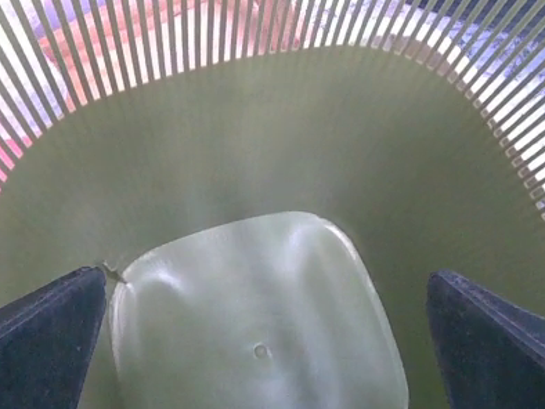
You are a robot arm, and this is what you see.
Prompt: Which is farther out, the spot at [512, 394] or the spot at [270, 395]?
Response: the spot at [270, 395]

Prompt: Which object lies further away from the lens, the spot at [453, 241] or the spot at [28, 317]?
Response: the spot at [453, 241]

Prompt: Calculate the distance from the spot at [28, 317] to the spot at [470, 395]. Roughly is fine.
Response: 95 millimeters

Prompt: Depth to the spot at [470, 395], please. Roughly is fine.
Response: 117 millimeters

